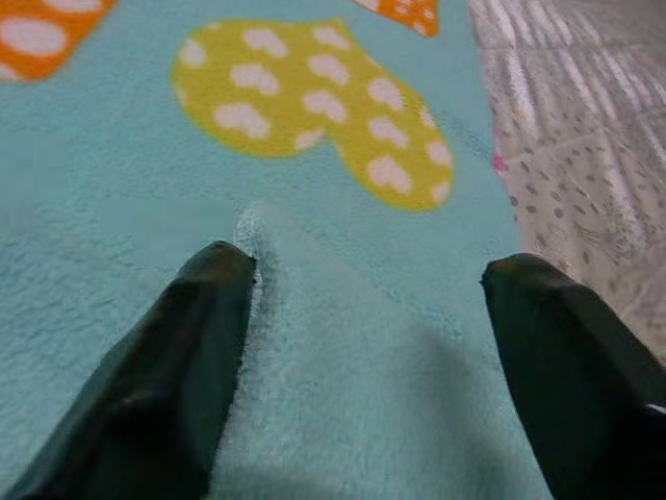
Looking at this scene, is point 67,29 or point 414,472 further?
point 67,29

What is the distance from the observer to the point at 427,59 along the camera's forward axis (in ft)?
0.83

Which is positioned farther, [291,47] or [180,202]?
[291,47]

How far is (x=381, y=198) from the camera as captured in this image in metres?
0.16

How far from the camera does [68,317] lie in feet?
0.29

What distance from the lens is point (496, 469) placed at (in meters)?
0.10

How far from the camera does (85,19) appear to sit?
14.9 cm

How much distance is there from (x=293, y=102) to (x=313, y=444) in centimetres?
13.3

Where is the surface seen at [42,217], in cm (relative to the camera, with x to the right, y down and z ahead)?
(-6.9, -0.7, 10.0)

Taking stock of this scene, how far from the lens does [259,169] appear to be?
141 millimetres

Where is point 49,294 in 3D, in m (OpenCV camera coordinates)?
(-0.060, 0.010, 0.090)

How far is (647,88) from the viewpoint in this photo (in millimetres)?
458

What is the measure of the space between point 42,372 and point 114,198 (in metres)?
0.05

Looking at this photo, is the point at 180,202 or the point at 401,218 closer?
the point at 180,202

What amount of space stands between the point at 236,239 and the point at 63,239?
0.04m

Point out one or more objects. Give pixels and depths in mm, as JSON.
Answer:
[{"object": "pale quilted bedcover", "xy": [584, 135], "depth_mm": 313}]

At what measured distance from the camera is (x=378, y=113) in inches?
7.75

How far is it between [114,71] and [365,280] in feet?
0.35
